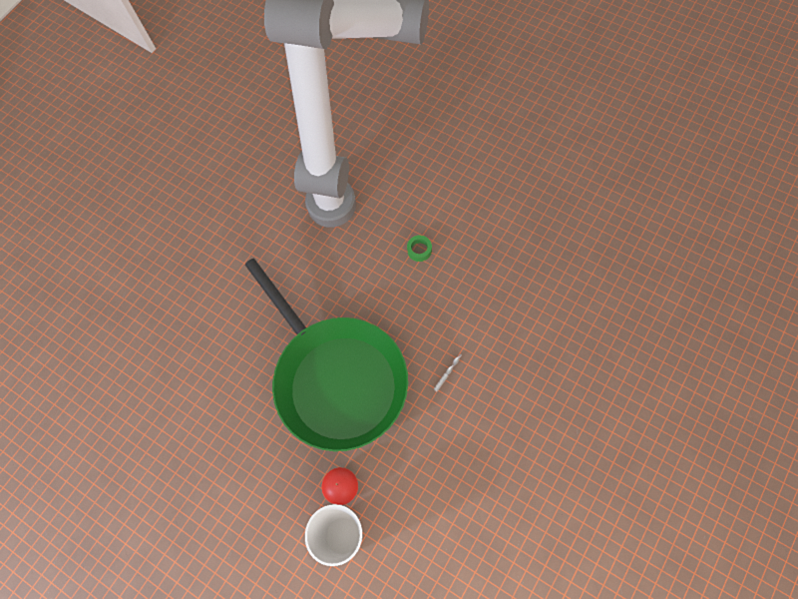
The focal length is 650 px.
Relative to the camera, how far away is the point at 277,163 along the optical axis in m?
1.358

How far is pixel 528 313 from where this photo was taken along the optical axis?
1206 mm

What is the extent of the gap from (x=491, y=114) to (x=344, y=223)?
39.4 centimetres

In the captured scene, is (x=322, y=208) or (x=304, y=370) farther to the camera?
(x=322, y=208)

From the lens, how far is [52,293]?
128.2cm

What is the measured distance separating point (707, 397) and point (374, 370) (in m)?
0.587

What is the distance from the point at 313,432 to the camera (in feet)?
3.749

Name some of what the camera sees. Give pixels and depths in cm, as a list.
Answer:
- cup (333,535): 108.3 cm

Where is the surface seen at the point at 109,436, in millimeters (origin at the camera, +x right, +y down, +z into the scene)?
(-524, 248, 1171)

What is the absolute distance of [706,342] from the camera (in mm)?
1166

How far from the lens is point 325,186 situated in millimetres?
1171

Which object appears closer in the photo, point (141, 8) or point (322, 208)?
point (322, 208)

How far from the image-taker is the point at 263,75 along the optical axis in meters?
1.444

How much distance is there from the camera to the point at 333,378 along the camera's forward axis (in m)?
1.180

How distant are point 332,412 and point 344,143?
1.872ft

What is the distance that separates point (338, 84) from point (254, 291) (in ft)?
1.660

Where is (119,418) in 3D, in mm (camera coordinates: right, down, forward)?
(-510, 217, 1182)

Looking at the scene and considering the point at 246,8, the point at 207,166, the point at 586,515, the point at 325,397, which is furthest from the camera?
the point at 246,8
